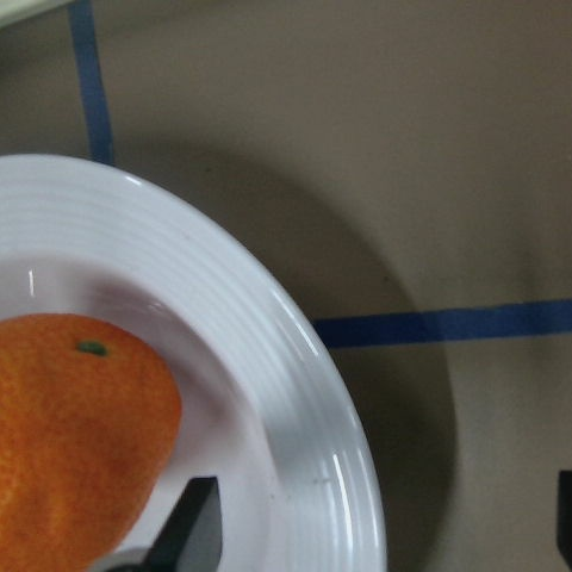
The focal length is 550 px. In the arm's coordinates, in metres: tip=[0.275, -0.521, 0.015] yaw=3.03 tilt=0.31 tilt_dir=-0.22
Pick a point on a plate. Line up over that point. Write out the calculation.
Plate: at (64, 232)
Going straight down, the gripper lands at: (385, 485)
Gap right in the picture ≈ -0.098 m
Gap up in the picture ≈ 0.076 m
Picture right, in the arm's axes = (cos(yaw), sin(yaw)) = (cos(3.03), sin(3.03)) = (-0.994, 0.111)
Picture up, in the arm's axes = (-sin(yaw), cos(yaw)) = (-0.111, -0.994)
Move = gap right × picture right + gap up × picture up = -0.098 × (-0.994, 0.111) + 0.076 × (-0.111, -0.994) = (0.089, -0.086) m
New position = tip + move = (0.275, -0.521) + (0.089, -0.086) = (0.364, -0.607) m
Length of the move = √(0.089² + (-0.086)²) = 0.124 m
Lined up before the move (within 0.02 m)? 0.124 ≥ 0.02, so no
